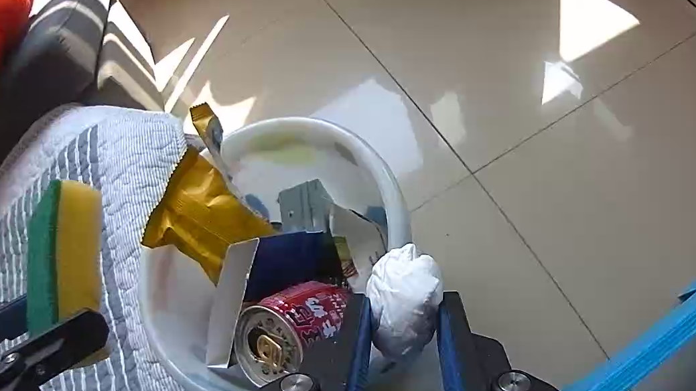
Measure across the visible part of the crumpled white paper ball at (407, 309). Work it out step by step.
Real size ≈ 3.4 cm
Edges: (398, 248), (414, 352)
Size in pixels = √((414 − 398)² + (352 − 248)²) = 105 px
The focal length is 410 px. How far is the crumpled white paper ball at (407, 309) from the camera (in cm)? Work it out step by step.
Depth = focal length × real size ÷ size in pixels = 410 × 3.4 ÷ 105 = 13.3 cm
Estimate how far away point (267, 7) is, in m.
0.896
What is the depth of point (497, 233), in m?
0.530
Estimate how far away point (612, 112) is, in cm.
57.1
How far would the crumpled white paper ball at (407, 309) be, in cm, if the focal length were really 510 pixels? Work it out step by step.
Depth = focal length × real size ÷ size in pixels = 510 × 3.4 ÷ 105 = 16.5 cm
